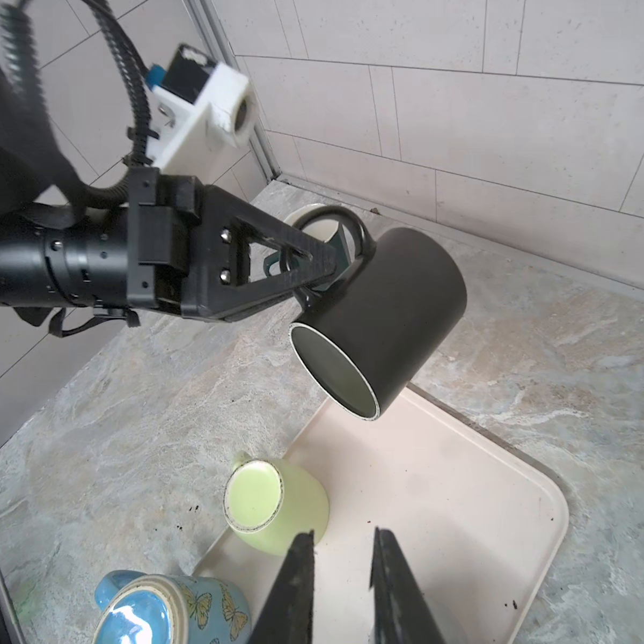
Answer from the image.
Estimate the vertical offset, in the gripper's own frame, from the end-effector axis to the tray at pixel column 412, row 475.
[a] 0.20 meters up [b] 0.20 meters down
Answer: b
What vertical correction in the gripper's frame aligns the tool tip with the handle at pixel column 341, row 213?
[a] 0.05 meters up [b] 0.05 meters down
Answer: a
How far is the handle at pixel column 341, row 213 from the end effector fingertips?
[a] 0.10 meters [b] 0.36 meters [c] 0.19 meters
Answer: c
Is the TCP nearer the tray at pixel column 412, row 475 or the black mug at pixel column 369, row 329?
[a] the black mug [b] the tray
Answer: a
